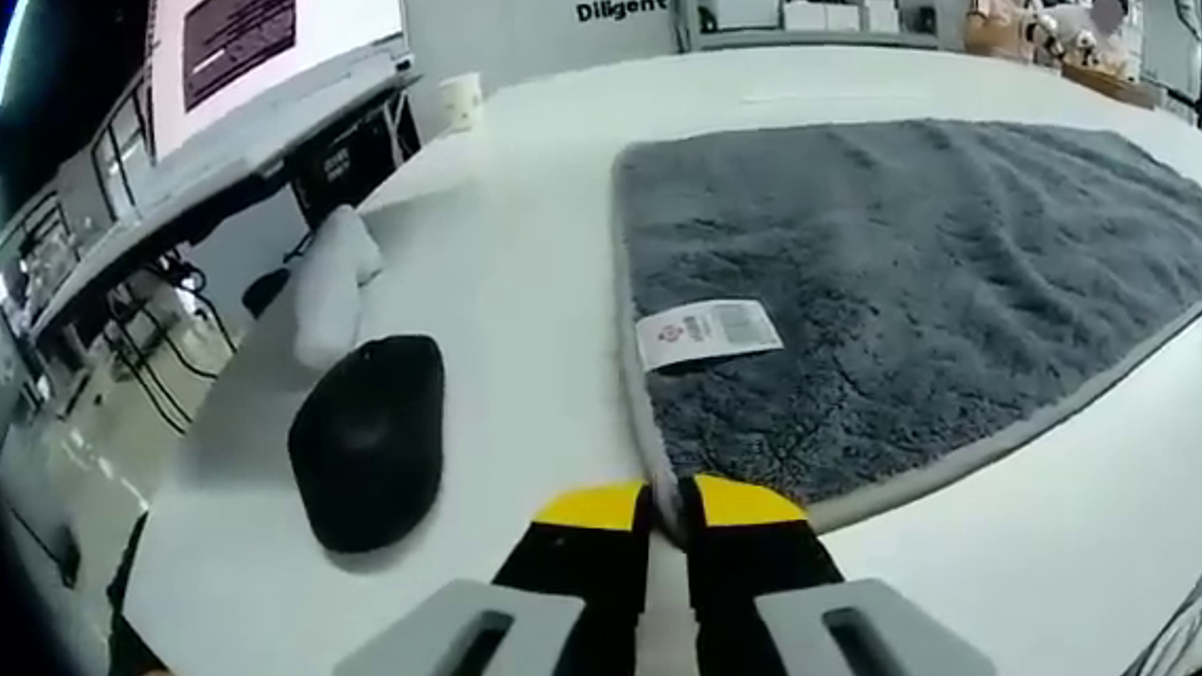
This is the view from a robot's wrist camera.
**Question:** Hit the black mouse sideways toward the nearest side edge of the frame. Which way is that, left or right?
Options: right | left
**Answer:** left

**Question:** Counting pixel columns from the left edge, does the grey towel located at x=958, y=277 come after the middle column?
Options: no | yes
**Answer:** yes

